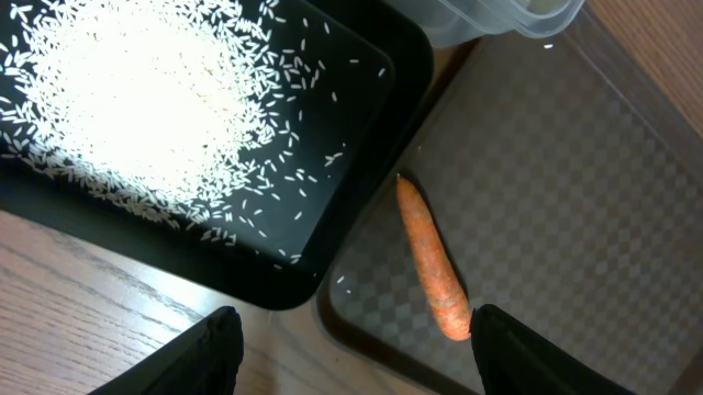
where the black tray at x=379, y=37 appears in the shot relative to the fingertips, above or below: above
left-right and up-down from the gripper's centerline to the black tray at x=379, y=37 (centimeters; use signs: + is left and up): -1.6, 6.4
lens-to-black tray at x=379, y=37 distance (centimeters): 22.4
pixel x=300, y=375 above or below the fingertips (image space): below
